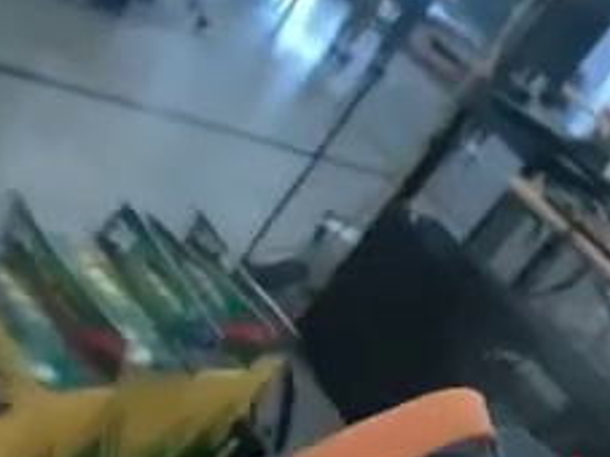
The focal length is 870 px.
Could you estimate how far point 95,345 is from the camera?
27.9 cm

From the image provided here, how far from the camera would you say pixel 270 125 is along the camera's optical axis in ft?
13.700

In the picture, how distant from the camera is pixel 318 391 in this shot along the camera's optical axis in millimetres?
2644

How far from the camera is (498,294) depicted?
2576 mm

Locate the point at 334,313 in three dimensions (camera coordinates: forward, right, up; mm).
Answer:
(2703, 98, -265)

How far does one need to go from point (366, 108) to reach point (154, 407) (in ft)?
11.250

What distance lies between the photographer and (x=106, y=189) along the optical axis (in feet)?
9.775

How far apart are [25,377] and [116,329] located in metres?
0.039

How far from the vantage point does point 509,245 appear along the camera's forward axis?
9.786 feet

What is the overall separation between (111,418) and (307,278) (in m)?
2.769

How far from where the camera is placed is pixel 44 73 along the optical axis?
3.459 m

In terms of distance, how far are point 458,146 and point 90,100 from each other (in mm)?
1433

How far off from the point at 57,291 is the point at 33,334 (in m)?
0.024

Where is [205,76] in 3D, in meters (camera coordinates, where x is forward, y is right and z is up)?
(4.343, -0.456, 0.716)

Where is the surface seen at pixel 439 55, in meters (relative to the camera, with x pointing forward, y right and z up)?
(3.515, 0.547, 0.688)

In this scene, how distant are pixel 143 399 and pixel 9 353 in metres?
0.047

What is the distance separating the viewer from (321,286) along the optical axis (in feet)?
9.740

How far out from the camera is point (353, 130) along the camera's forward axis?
367.9 centimetres
